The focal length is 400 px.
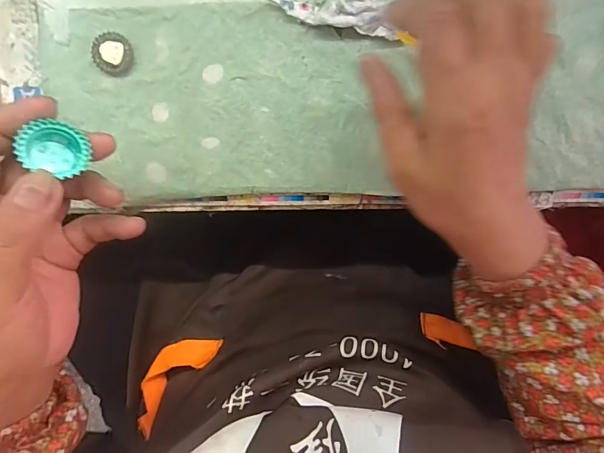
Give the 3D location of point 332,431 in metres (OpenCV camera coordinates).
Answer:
(0.019, 0.123, 0.243)

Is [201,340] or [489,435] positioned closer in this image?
[489,435]

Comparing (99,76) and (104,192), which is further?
(99,76)

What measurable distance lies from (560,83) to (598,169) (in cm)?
7.2

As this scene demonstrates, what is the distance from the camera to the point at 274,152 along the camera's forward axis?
0.31 meters

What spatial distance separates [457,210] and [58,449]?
281 millimetres

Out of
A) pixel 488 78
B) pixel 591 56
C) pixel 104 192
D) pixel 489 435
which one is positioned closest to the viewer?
pixel 488 78

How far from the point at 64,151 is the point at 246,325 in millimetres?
214

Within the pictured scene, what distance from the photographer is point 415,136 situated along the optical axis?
210 mm

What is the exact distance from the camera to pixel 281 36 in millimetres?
298

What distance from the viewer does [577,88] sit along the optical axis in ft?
0.93

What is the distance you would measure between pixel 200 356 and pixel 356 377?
151 millimetres

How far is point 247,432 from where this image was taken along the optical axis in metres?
0.28

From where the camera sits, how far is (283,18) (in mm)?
296

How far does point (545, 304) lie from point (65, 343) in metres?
0.29

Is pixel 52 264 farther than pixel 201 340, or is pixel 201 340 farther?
pixel 201 340

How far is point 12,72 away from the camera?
316 mm

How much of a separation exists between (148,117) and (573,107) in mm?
321

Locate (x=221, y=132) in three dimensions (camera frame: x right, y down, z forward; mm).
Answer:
(-59, -71, 309)

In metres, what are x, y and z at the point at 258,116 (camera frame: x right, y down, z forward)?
(-0.032, -0.084, 0.305)

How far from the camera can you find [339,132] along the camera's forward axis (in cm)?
30.1

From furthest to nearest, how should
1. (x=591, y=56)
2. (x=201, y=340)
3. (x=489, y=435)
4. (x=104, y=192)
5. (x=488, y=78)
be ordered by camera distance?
(x=201, y=340)
(x=591, y=56)
(x=104, y=192)
(x=489, y=435)
(x=488, y=78)

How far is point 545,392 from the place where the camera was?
0.26 meters
